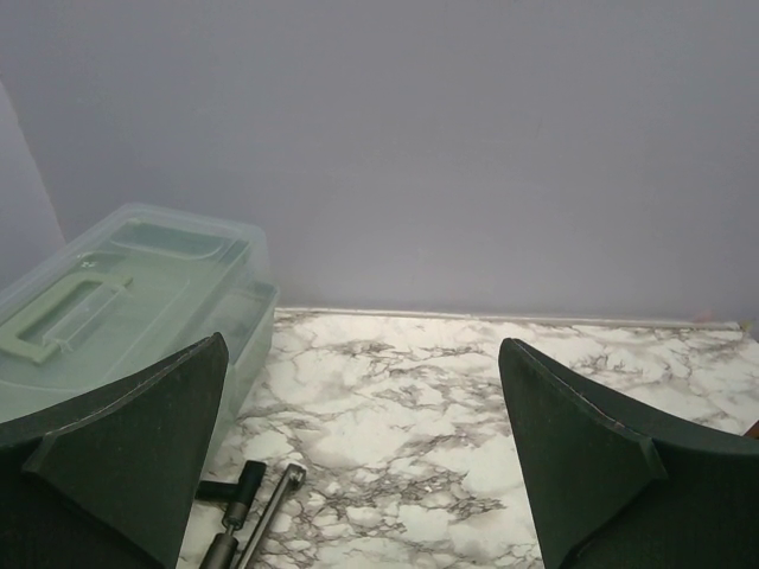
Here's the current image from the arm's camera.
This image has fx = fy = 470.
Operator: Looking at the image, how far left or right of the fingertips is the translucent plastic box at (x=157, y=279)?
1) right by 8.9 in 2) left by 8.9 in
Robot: 2)
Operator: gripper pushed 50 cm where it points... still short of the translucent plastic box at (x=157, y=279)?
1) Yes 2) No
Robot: 2)
